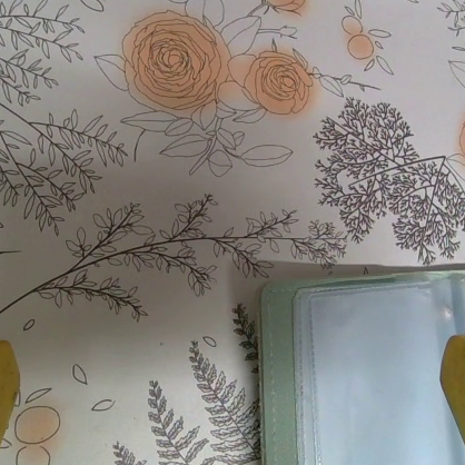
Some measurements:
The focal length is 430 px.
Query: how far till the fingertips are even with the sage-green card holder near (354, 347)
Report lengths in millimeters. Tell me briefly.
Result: Approximately 46 mm.
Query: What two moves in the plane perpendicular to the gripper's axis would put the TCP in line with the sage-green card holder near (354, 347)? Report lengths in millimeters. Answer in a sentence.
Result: The gripper should go 45 mm right and 43 mm down.
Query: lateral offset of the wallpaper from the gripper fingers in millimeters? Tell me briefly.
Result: About 36 mm left.
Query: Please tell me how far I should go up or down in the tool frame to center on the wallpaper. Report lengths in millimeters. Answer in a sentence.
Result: I'd say 28 mm up.
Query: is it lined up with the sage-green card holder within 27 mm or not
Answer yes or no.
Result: No.
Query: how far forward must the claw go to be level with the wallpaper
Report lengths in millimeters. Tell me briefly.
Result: 78 mm.
